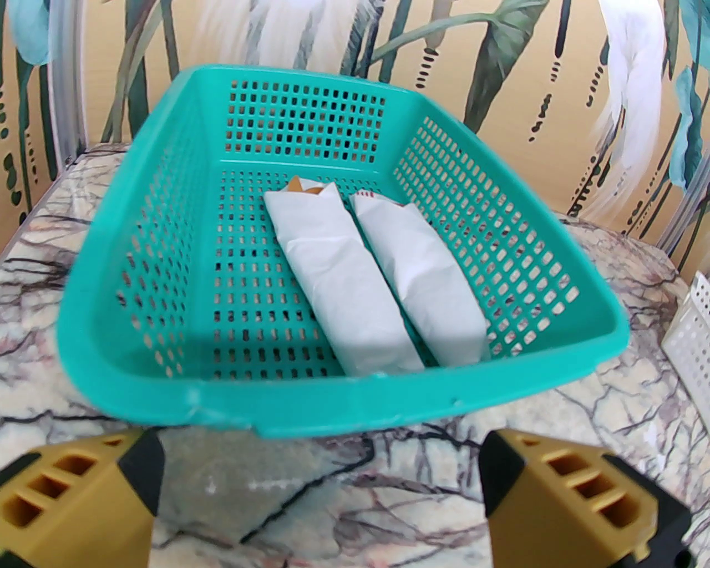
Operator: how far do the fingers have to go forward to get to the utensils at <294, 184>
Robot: About 25.7 centimetres
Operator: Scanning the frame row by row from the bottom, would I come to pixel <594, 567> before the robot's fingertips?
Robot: Yes
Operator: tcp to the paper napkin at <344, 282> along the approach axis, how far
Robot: About 14.3 centimetres
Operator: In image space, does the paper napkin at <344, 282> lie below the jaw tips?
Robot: No
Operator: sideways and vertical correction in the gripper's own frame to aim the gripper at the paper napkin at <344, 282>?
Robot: Right by 2.5 centimetres, then down by 2.9 centimetres
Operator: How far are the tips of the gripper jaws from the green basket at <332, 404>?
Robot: About 1.4 centimetres
